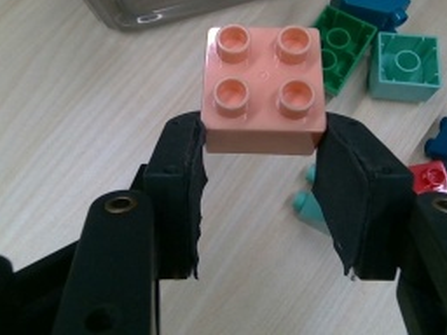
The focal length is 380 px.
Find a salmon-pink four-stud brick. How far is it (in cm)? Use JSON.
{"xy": [264, 87], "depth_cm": 10.1}
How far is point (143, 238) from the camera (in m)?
0.063
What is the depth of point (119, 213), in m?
0.069
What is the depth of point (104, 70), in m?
0.239
